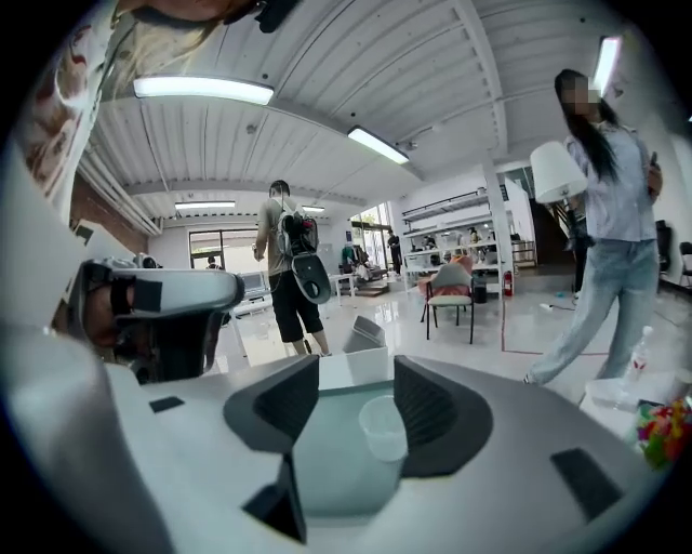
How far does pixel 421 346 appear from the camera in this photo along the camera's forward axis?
1.576 metres

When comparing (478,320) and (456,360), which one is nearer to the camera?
(456,360)

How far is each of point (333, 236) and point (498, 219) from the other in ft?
15.187

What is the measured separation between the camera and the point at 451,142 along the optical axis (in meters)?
2.181

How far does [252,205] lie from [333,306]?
342.9cm

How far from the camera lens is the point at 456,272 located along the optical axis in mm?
1714

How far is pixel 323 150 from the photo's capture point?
2.330 m

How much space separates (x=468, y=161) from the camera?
262.9cm

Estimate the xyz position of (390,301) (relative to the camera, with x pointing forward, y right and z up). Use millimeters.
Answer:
(3619, 891, -572)

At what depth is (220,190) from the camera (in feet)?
7.868

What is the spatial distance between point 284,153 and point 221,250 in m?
3.543

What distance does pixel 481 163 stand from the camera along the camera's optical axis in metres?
2.414

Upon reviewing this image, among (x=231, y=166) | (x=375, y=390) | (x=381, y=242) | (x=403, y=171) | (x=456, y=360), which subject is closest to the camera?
(x=375, y=390)

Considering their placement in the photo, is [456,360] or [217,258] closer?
[456,360]

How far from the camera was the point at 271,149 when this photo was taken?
2.029 meters

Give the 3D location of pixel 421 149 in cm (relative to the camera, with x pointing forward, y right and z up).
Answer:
(247.0, 129.9, 236.3)

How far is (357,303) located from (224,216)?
4.450 meters

